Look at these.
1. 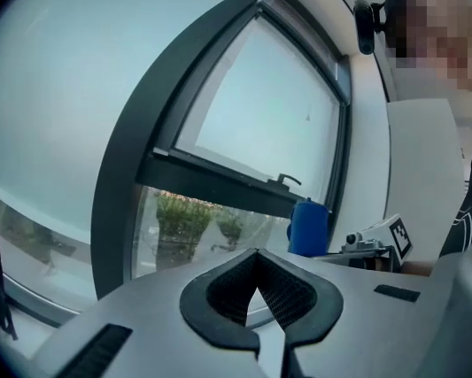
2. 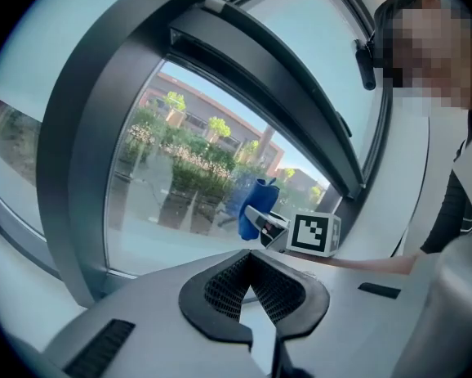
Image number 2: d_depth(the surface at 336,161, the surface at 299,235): 14.1 cm
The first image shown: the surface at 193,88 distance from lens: 28.1 cm
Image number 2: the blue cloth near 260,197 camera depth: 26.6 cm
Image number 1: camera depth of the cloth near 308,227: 14.1 cm
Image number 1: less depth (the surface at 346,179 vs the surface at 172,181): the surface at 172,181
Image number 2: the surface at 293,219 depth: 17.8 cm
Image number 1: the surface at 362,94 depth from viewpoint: 59.5 cm
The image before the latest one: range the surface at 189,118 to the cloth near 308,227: 39.0 cm
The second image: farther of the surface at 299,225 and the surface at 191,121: the surface at 191,121
